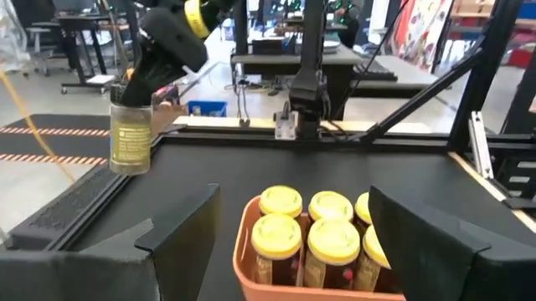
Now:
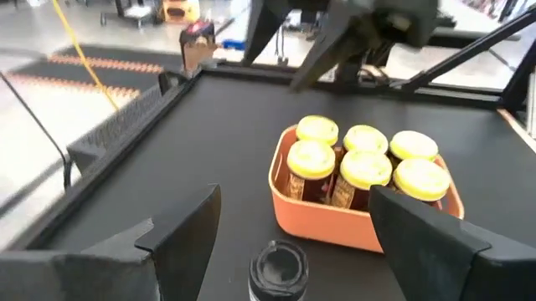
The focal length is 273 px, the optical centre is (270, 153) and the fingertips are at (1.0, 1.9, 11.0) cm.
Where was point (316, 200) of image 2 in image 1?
[287, 280]
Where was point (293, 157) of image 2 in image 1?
[257, 237]
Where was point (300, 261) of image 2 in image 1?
out of view
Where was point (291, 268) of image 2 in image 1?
out of view
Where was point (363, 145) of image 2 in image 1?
[328, 214]
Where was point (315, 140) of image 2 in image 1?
[279, 213]
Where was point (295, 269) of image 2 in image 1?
out of view
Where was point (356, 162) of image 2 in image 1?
[323, 235]
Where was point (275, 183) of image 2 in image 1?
[241, 268]
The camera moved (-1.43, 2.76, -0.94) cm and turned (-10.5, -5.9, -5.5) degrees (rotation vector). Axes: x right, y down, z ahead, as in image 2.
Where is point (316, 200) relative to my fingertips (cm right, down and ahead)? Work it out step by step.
In image 1: (287, 280)
Lens distortion: small
Without the rotation = (287, 280) rotated by (10.5, 5.9, 5.5) degrees = (304, 226)
Shift in y = 226 − 200 = 26 px
Pixels from centre = 226 − 153 = 73 px
Depth = (focal length × move down − pixels from centre × move ahead) / shift = (273 × 2.76 − 73 × (-0.94)) / 26 = (753.48 − (-68.62)) / 26 = 822.1 / 26 = 31.6 cm
Right of the camera = (x − centre x) × depth / focal length = (316 − 270) × 31.6 / 273 = 5.3 cm
Down from the camera = (y − centre y) × depth / focal length = (200 − 153) × 31.6 / 273 = 5.4 cm
Offset = (right, down, depth) − fingertips = (5.3, 5.4, 31.6) − (1.0, 1.9, 11.0) = (4.3, 3.5, 20.6) cm
Would the fingertips close on that exact spot? no
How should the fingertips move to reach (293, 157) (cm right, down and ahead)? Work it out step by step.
In image 1: (257, 237)
Lens distortion: small
Without the rotation = (257, 237) rotated by (10.5, 5.9, 5.5) degrees = (280, 184)
Shift in y = 184 − 157 = 27 px
Pixels from centre = 184 − 153 = 31 px
Depth = (focal length × move down − pixels from centre × move ahead) / shift = (273 × 2.76 − 31 × (-0.94)) / 27 = (753.48 − (-29.14)) / 27 = 782.62 / 27 = 29.0 cm
Right of the camera = (x − centre x) × depth / focal length = (293 − 270) × 29.0 / 273 = 2.4 cm
Down from the camera = (y − centre y) × depth / focal length = (157 − 153) × 29.0 / 273 = 0.4 cm
Offset = (right, down, depth) − fingertips = (2.4, 0.4, 29.0) − (1.0, 1.9, 11.0) = (1.4, -1.5, 18.0) cm
Would the fingertips close on that exact spot? no
